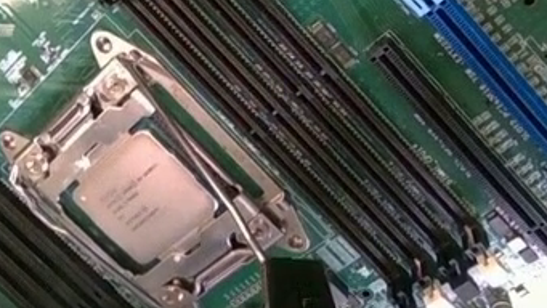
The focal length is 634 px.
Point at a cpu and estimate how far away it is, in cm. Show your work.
Position in the image: (135, 193)
Endpoints: (102, 157), (183, 238)
Span in pixels = sqrt((183 - 102)^2 + (238 - 157)^2) = 115 px
True span: about 4.0 cm
Distance = focal length * true span / span in pixels = 634 * 4.0 / 115 = 22.1 cm
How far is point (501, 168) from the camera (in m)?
0.19
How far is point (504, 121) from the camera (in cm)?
19.6
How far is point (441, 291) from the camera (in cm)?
20.4
